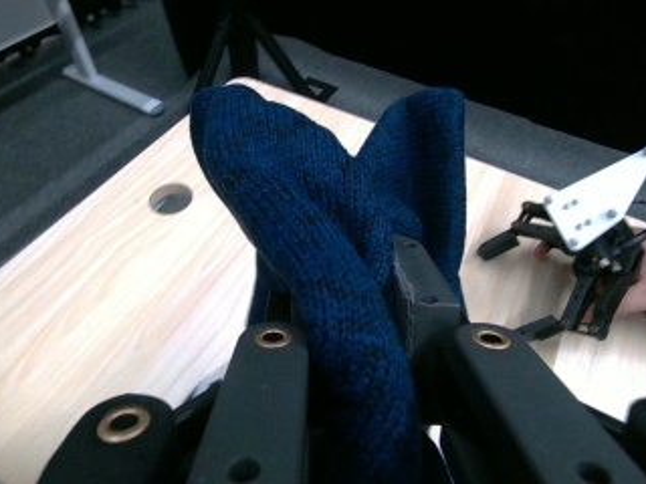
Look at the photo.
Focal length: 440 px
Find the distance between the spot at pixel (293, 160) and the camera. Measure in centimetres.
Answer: Depth: 9.8 centimetres.
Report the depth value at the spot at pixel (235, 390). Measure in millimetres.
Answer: The spot at pixel (235, 390) sits about 62 millimetres away.
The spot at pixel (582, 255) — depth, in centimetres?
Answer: Somewhere near 37.4 centimetres.
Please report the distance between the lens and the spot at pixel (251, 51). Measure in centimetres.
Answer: 169.3 centimetres.
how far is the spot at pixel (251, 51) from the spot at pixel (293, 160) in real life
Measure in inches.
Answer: That's roughly 69.8 inches.
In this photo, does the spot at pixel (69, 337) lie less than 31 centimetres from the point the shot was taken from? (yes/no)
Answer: No
